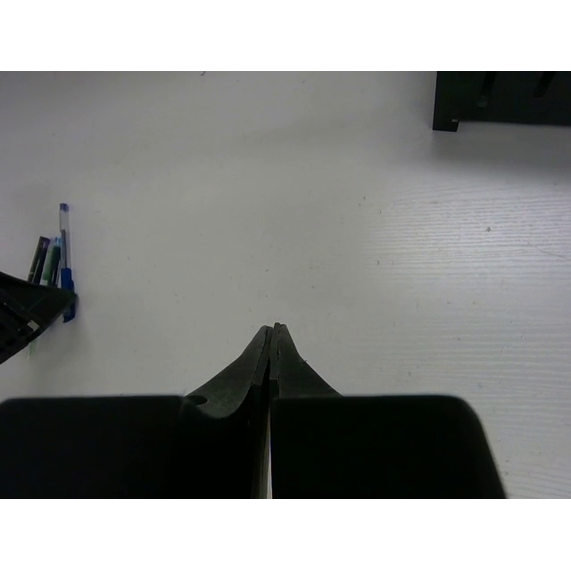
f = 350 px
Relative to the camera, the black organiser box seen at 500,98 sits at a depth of 0.236 m.
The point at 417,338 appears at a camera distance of 0.280 m.
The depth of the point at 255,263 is 0.336 m.
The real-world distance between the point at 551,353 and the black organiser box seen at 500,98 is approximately 0.181 m.
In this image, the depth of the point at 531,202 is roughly 0.263 m.
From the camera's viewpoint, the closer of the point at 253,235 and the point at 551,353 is the point at 551,353.
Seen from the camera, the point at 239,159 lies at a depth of 0.357 m.
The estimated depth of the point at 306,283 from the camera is 0.317 m.
